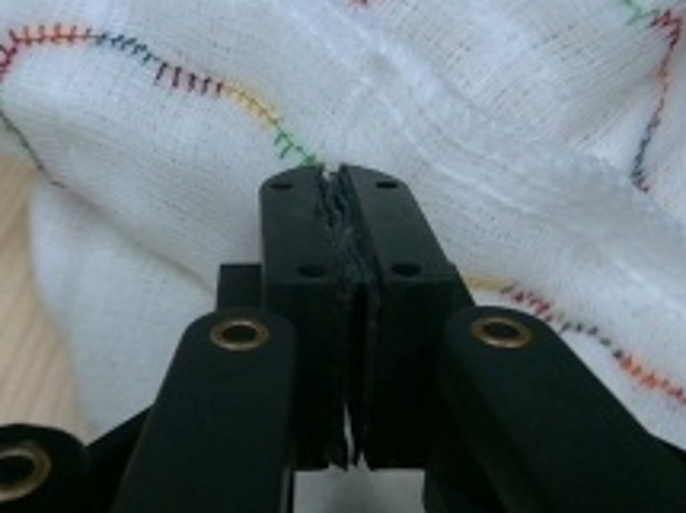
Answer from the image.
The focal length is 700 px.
Input: How far off is the surface at (534, 253) from whoever took this picture in cm?
Output: 10.8 centimeters.
Input: Is the surface at (17, 371) nearer the camera than the surface at (553, 246), or is it the reverse?
Output: The surface at (553, 246).
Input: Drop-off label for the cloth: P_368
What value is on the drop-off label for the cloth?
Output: The drop-off label for the cloth is P_368.
Input: please estimate depth for the surface at (110, 100)
Report lengths in cm.
Output: 10.3 centimeters.
Input: Depth to the cloth near (129, 87), please. Report lengths in cm.
Output: 10.4 centimeters.
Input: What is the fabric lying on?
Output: A light wooden surface.
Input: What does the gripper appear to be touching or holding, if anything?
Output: The gripper's tips appear to be at a white cloth with colorful stitching.
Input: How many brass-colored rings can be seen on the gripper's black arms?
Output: Three brass-colored rings can be seen.
